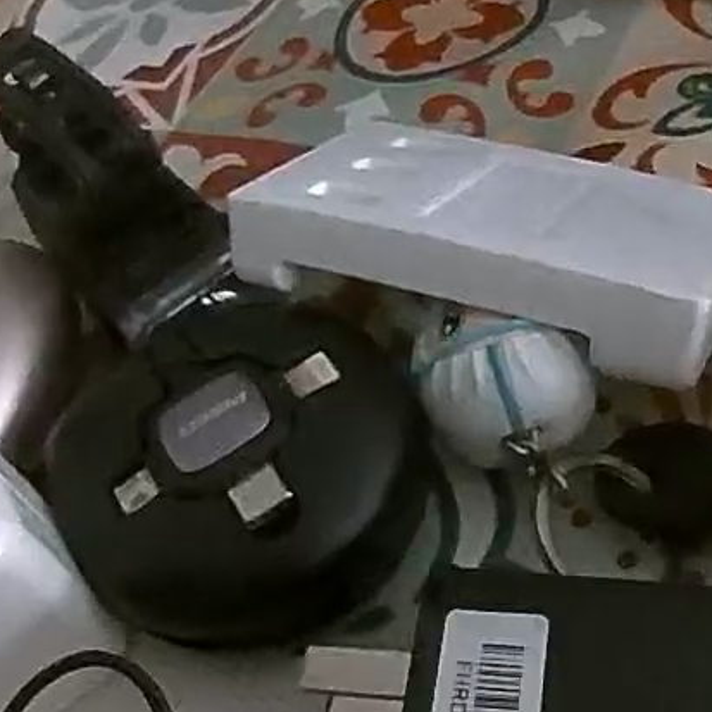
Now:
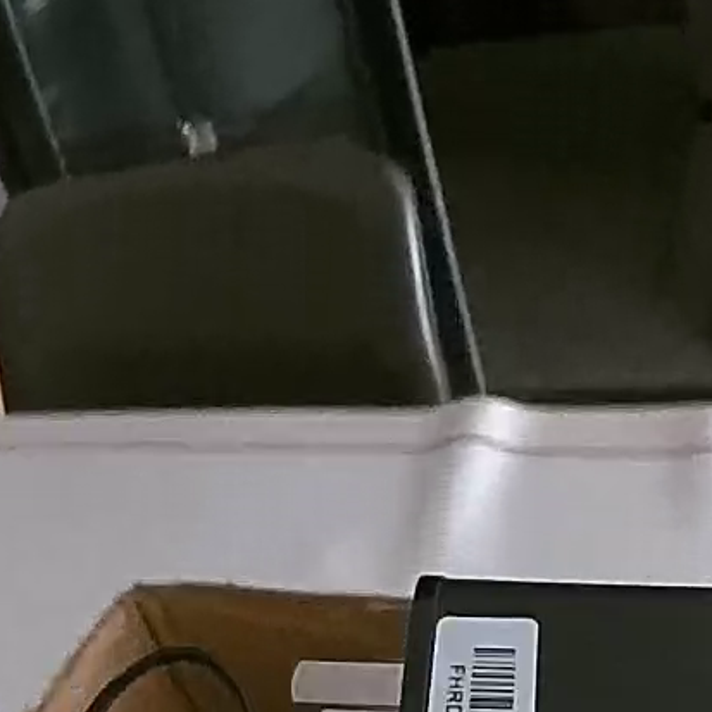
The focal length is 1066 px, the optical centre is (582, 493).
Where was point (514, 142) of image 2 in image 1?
out of view
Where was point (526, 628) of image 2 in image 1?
moved
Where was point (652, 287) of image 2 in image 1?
out of view
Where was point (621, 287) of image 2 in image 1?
out of view
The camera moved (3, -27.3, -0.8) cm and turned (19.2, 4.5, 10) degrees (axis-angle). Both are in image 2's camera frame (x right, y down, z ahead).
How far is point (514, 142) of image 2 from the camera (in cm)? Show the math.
In image 1: out of view, so can't triangulate
Depth by eye ≈ 264.2 cm
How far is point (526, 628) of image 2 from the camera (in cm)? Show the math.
In image 1: it moved, so can't triangulate
Depth by eye ≈ 12.3 cm
